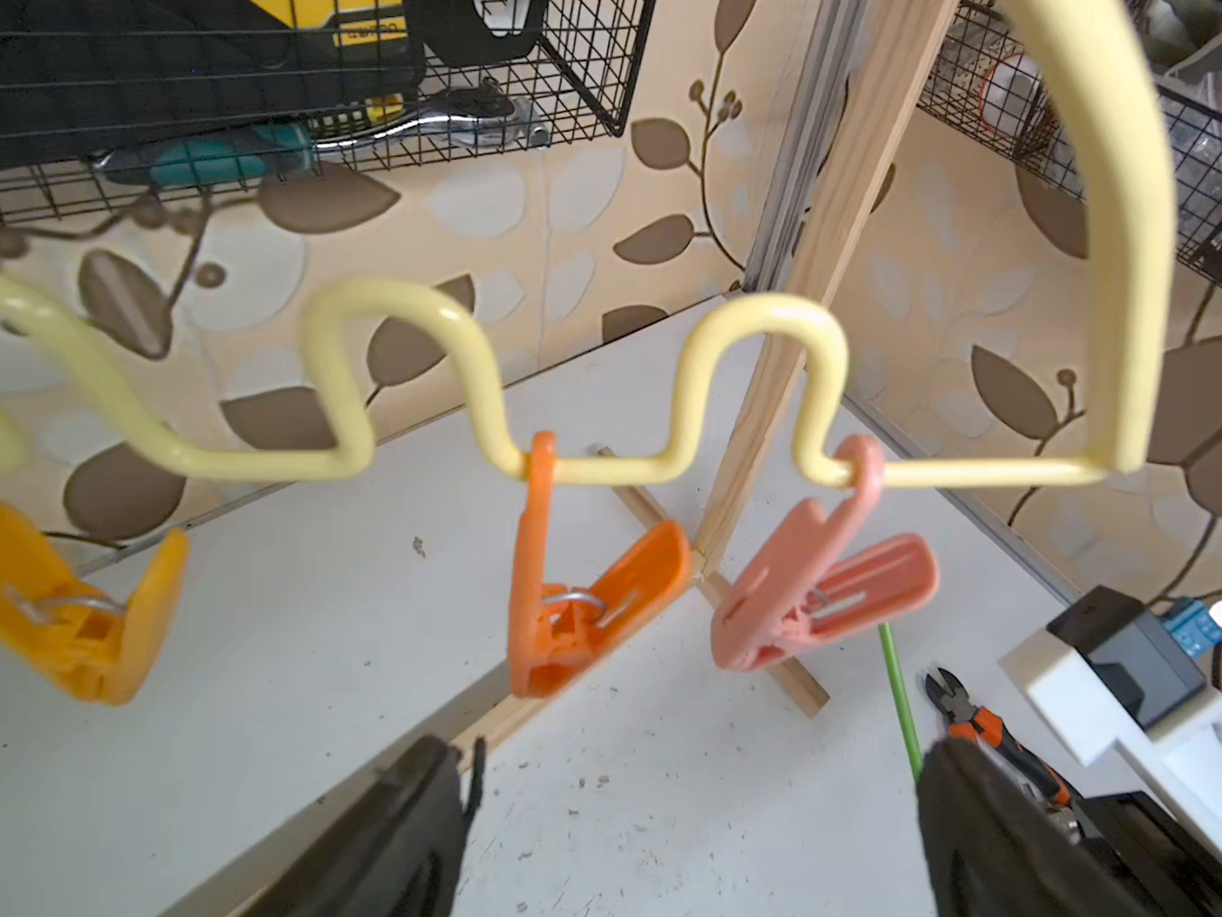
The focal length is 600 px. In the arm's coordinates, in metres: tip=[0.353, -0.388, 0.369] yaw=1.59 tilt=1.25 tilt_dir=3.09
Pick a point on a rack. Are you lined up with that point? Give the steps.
Rack: pixel (87, 45)
Spot straight below the gripper: below the image
Gap right in the image ≈ -0.176 m
Gap up in the image ≈ 0.157 m
Image right, in the arm's axes = (cos(yaw), sin(yaw)) = (cos(1.59), sin(1.59)) = (-0.019, 1.000)
Image up, in the arm's axes = (-sin(yaw), cos(yaw)) = (-1.000, -0.019)
Move = gap right * image right + gap up * image up = -0.176 * (-0.019, 1.000) + 0.157 * (-1.000, -0.019) = (-0.154, -0.179) m
New position = tip + move = (0.353, -0.388) + (-0.154, -0.179) = (0.199, -0.567) m
Length of the move = sqrt((-0.154)^2 + (-0.179)^2) = 0.236 m
Lined up (within 0.02 m)? 0.236 >= 0.02, so no
